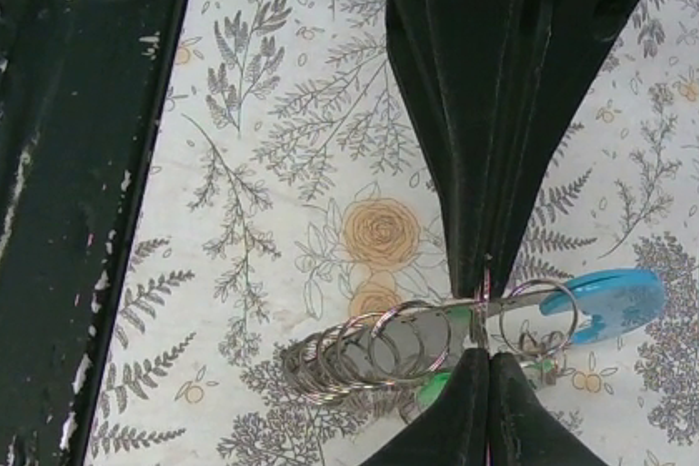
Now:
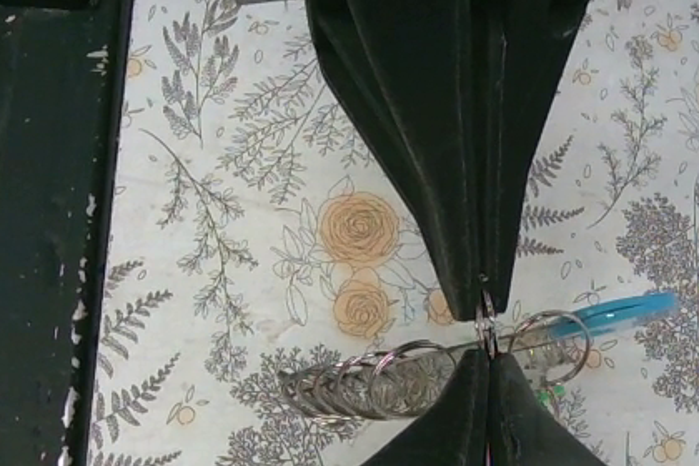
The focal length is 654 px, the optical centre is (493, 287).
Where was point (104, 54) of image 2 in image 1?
[155, 39]
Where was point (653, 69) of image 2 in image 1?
[672, 115]
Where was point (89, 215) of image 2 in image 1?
[122, 190]
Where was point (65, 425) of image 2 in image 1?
[75, 391]
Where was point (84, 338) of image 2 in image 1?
[103, 308]
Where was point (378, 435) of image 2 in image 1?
[380, 434]
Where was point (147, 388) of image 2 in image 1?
[159, 363]
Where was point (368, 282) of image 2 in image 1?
[385, 285]
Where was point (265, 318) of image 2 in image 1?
[282, 309]
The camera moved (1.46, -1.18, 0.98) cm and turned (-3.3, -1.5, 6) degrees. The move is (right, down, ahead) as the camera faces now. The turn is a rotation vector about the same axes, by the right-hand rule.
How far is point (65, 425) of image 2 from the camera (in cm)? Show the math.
In image 1: (75, 391)
Lens distortion: small
Corrected for the turn = (75, 391) rotated by (3.3, 1.5, -6) degrees = (113, 392)
Parallax in x = 113 - 65 = 48 px
Pixels from centre = 113 - 493 = -380 px
Depth = (focal length * move right - pixels from centre * move ahead) / parallax = (654 * 1.46 - (-380) * 0.98) / 48 = (954.84 - (-372.4)) / 48 = 1327.24 / 48 = 27.7 cm
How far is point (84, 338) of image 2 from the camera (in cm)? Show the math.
In image 1: (103, 308)
Lens distortion: small
Corrected for the turn = (103, 308) rotated by (3.3, 1.5, -6) degrees = (129, 309)
Parallax in x = 129 - 84 = 45 px
Pixels from centre = 129 - 493 = -364 px
Depth = (focal length * move right - pixels from centre * move ahead) / parallax = (654 * 1.46 - (-364) * 0.98) / 45 = (954.84 - (-356.72)) / 45 = 1311.56 / 45 = 29.1 cm
